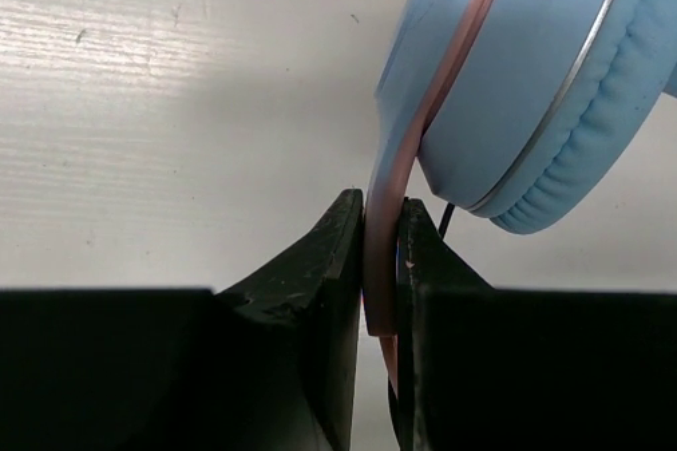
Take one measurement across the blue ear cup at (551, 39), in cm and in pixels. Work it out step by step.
Real size ~ 3.5 cm
Edge pixels: (490, 12), (661, 88)
Size in the image = sqrt((661 - 490)**2 + (88 - 12)**2) = 187 px
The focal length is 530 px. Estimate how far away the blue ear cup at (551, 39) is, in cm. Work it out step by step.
Distance from the camera = focal length * real size / size in the image = 530 * 3.5 / 187 = 9.9 cm
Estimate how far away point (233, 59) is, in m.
0.31
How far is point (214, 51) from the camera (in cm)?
30.2
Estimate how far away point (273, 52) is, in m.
0.31
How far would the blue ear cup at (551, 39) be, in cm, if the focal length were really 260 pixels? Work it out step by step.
Distance from the camera = focal length * real size / size in the image = 260 * 3.5 / 187 = 4.9 cm
